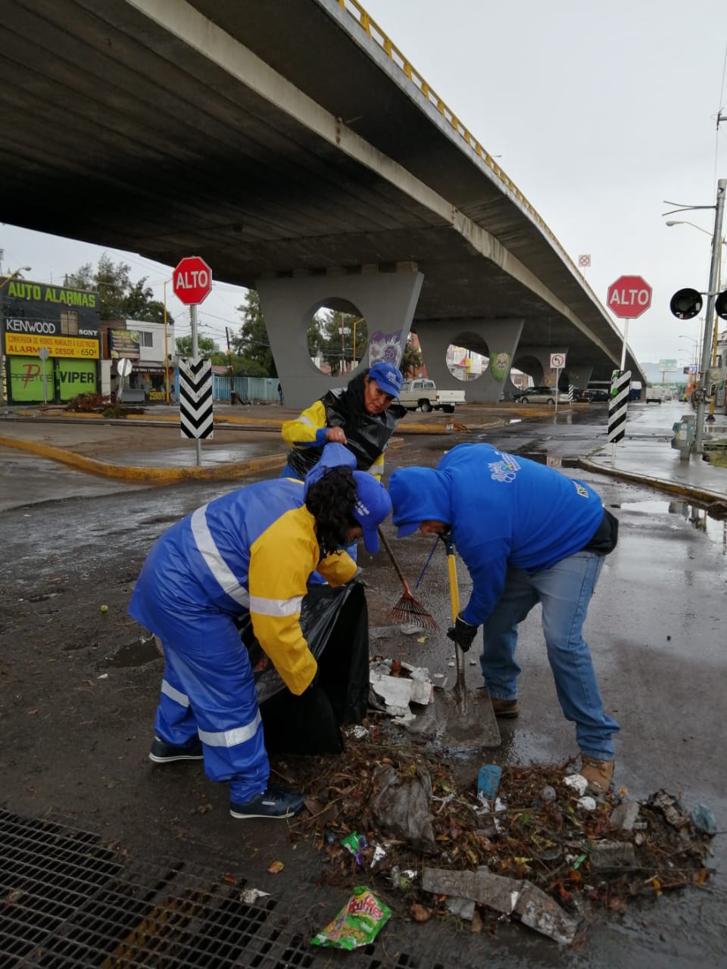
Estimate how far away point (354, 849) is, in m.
2.117
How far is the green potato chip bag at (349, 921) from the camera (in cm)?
183.9
